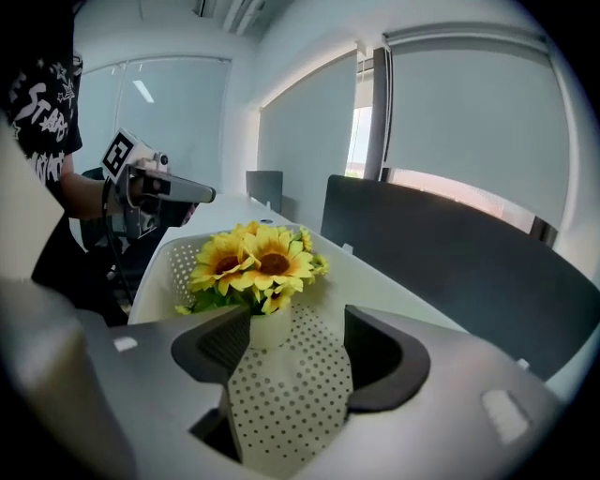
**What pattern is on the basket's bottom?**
Rows of small round holes

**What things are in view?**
Artificial-looking sunflowers in a small pot, a white basket, gripper jaws, a person holding a device, dark panels, a chair and window blinds.

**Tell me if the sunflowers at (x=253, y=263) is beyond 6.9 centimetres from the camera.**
Yes

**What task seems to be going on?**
Picking up or placing a potted flower

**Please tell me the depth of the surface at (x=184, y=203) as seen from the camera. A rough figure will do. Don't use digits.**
Sixteen centimetres

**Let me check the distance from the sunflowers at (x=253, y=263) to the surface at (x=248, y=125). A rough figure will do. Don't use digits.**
One hundred seventy-eight centimetres

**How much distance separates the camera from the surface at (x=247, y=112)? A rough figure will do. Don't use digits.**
One hundred twenty-one centimetres

